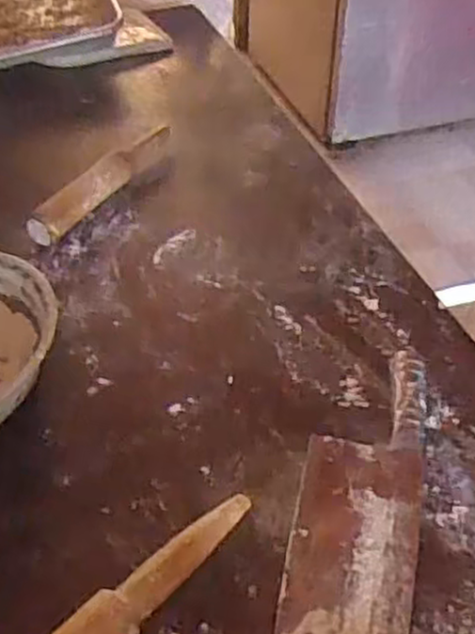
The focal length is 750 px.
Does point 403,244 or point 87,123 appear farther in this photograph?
point 403,244

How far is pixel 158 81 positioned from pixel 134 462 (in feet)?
2.206

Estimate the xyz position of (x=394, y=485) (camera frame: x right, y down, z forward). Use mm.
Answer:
(121, 131, 591)

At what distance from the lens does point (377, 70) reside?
2148 millimetres

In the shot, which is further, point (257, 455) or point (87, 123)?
point (87, 123)

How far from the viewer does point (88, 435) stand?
2.073 feet

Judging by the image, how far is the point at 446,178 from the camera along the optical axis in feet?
7.254

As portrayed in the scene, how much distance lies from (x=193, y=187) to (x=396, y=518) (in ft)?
1.575

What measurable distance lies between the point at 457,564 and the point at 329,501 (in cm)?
9.9

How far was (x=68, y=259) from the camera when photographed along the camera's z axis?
795mm

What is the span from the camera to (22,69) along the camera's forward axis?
103.8cm

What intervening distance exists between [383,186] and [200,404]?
64.99 inches

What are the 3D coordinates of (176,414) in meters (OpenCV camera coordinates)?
(-0.053, 0.084, 0.649)

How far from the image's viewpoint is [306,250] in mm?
814

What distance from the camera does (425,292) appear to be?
0.773 metres

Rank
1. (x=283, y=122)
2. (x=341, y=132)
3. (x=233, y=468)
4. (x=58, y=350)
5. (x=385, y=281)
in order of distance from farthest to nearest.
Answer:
(x=341, y=132) → (x=283, y=122) → (x=385, y=281) → (x=58, y=350) → (x=233, y=468)

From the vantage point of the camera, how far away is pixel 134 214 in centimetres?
85.4

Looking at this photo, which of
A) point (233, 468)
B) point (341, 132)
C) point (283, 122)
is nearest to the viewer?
point (233, 468)

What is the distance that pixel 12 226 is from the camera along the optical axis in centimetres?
92.4

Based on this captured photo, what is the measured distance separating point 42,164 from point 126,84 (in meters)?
0.209

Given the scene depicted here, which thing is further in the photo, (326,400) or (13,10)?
(13,10)

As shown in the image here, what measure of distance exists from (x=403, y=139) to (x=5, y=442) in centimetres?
197.5

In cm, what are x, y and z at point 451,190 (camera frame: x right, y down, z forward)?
(61.5, -36.5, 218.1)
